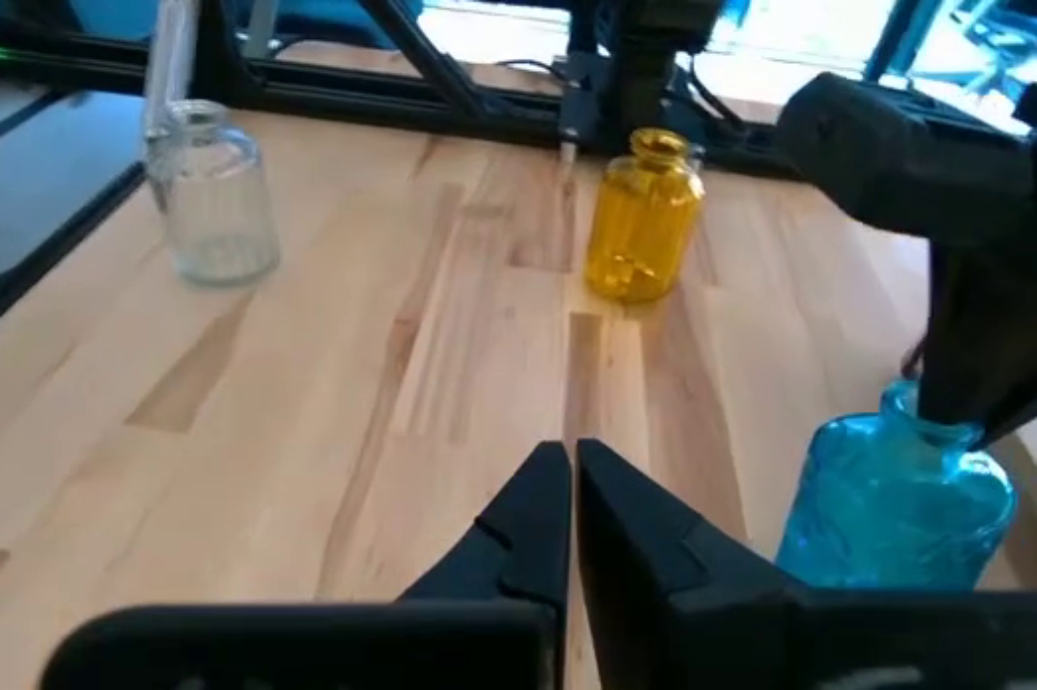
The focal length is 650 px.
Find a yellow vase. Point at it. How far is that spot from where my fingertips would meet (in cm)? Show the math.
Where the fingertips would meet: pixel (571, 468), depth ≈ 10.9 cm
Yellow vase: pixel (653, 189), depth ≈ 37.1 cm
Ahead = object depth - fingertip depth = 37.1 - 10.9 = 26.2 cm
Right of the fingertips ≈ 7.3 cm
Down from the fingertips ≈ -11.6 cm
Straight-line distance = √(ahead² + right² + down²) = √(26.2² + 7.3² + (-11.6)²) = 29.6 cm
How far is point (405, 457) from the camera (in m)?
0.312
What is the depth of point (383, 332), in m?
0.374
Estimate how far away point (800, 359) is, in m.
0.391
